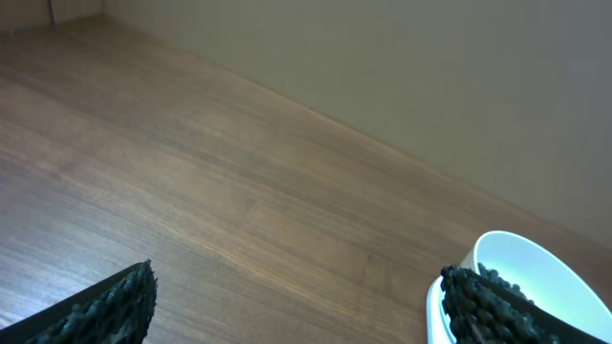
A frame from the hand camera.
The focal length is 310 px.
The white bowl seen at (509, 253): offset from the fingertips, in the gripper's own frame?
right by 9.6 in, down by 7.1 in, forward by 8.7 in
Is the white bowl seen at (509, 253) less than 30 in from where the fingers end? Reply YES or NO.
YES
